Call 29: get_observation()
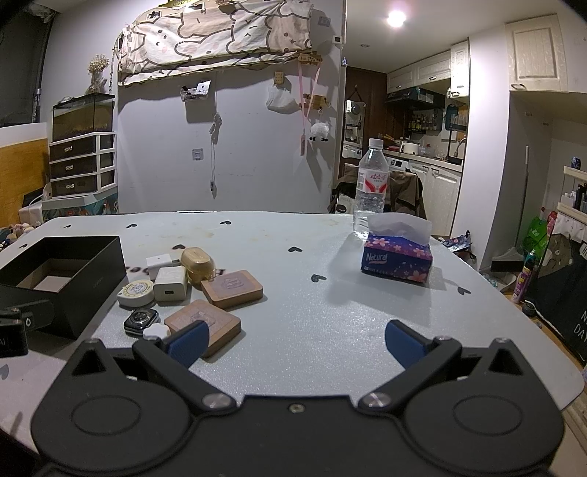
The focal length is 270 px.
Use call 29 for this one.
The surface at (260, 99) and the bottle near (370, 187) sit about 34 inches from each other.
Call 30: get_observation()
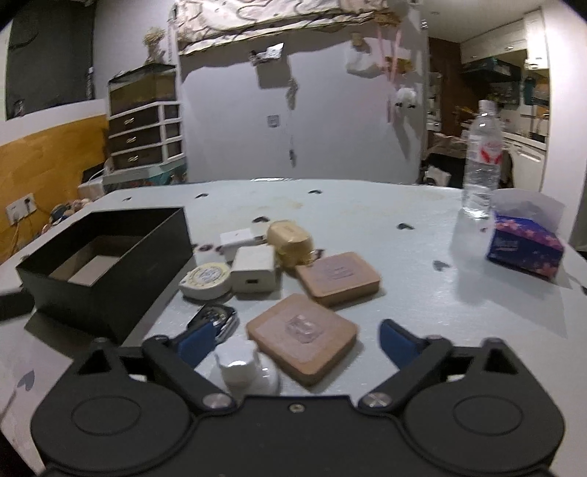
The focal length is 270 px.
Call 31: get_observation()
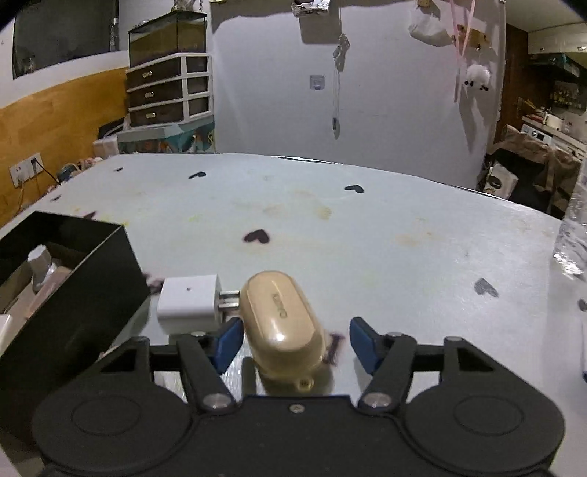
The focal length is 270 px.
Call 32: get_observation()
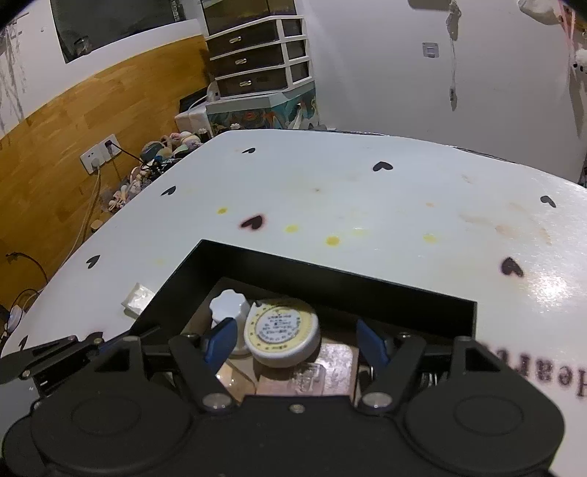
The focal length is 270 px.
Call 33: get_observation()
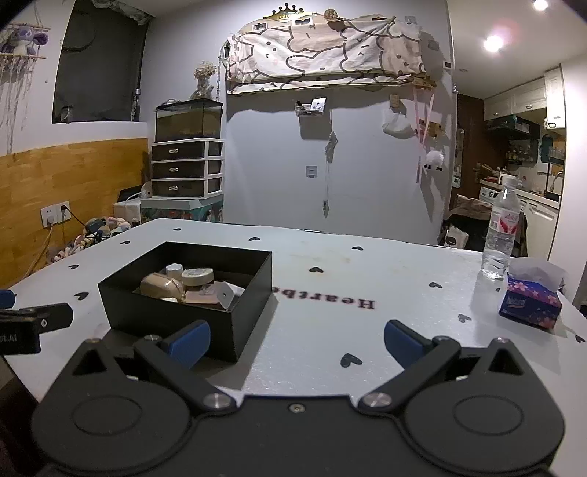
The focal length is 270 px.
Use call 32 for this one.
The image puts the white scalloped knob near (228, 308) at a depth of 8 inches.
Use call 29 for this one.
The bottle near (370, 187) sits 22 inches from the camera.
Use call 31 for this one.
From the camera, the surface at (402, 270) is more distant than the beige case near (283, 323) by 4 inches.
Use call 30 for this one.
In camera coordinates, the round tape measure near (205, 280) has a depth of 11 inches.
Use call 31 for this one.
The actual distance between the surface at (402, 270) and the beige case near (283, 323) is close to 5 inches.
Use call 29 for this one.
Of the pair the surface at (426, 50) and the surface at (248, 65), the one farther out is the surface at (426, 50).
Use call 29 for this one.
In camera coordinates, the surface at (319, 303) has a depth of 15 inches.
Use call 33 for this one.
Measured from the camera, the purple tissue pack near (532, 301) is 13 inches away.
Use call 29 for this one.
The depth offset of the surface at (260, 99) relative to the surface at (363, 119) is -78 inches.
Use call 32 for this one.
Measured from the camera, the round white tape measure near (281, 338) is 7 inches away.
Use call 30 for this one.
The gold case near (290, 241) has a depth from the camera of 12 inches.
